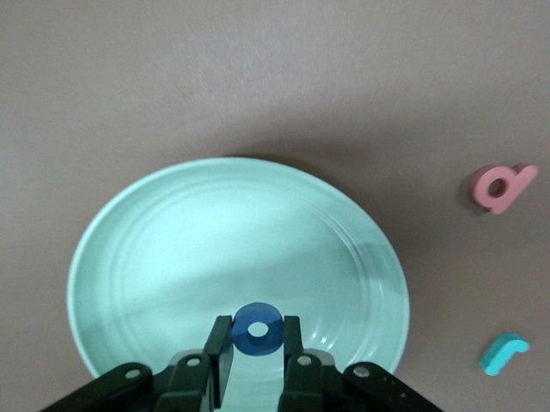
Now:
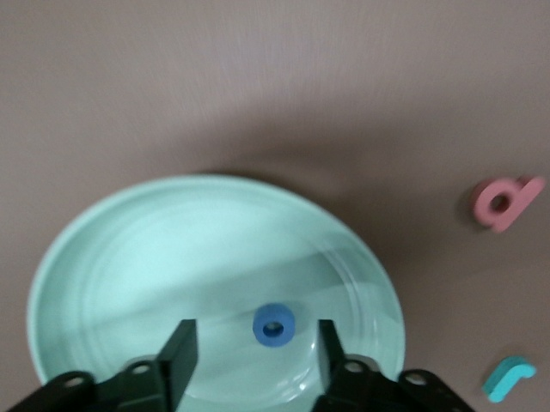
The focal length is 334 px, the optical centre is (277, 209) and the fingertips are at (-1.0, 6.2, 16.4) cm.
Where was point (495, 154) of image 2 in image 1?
[493, 143]
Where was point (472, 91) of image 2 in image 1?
[472, 85]
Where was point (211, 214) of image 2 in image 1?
[235, 194]
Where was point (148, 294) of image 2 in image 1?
[177, 279]
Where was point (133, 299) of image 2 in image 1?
[164, 284]
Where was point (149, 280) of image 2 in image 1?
[178, 264]
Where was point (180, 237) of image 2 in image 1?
[206, 217]
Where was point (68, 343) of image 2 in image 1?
[106, 329]
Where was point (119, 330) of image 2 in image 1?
[151, 316]
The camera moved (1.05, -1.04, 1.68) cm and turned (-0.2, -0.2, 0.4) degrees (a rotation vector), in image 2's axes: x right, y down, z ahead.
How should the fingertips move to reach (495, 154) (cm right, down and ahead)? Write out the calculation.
Match in image 1: (493, 143)
Lens distortion: small
Without the rotation = (493, 143) rotated by (0.2, 0.2, -0.4) degrees = (494, 140)
Parallax in y = 140 - 154 = -14 px
Pixels from centre = 140 - 209 = -69 px
Depth = (focal length * move down - pixels from centre * move ahead) / parallax = (334 * (-1.04) - (-69) * 1.68) / (-14) = (-347.36 - (-115.92)) / (-14) = -231.44 / (-14) = 16.5 cm
Right of the camera ≈ 10.9 cm
Down from the camera ≈ -2.8 cm
Offset = (right, down, depth) - fingertips = (10.9, -2.8, 16.5) - (-1.0, 6.2, 16.4) = (11.9, -9.0, 0.1) cm
Between the fingers? no
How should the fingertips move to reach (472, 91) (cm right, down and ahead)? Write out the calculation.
Match in image 1: (472, 85)
Lens distortion: small
Without the rotation = (472, 85) rotated by (0.2, 0.2, -0.4) degrees = (473, 82)
Parallax in y = 82 - 91 = -9 px, too small to triangulate
Depth ≈ 16.0 cm
Right of the camera = (x - centre x) * depth / focal length = (472 - 277) * 16.0 / 334 = 9.3 cm
Down from the camera = (y - centre y) * depth / focal length = (91 - 209) * 16.0 / 334 = -5.7 cm
Offset = (right, down, depth) - fingertips = (9.3, -5.7, 16.0) - (-1.0, 6.2, 16.4) = (10.3, -11.9, -0.4) cm
Between the fingers? no
